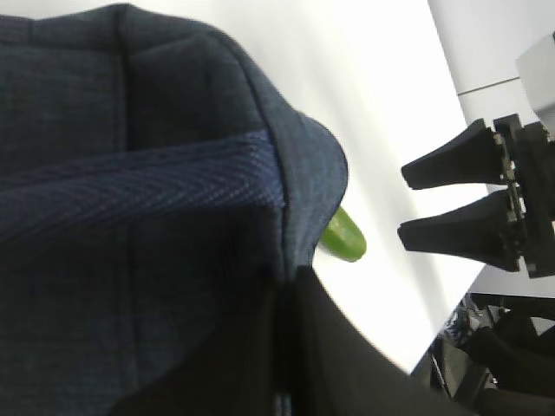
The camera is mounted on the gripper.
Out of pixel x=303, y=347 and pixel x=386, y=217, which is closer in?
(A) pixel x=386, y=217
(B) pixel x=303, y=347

(B)

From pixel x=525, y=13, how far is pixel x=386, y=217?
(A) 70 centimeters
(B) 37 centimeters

(B)

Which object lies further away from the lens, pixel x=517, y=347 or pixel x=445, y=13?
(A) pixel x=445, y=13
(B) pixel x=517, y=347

(B)

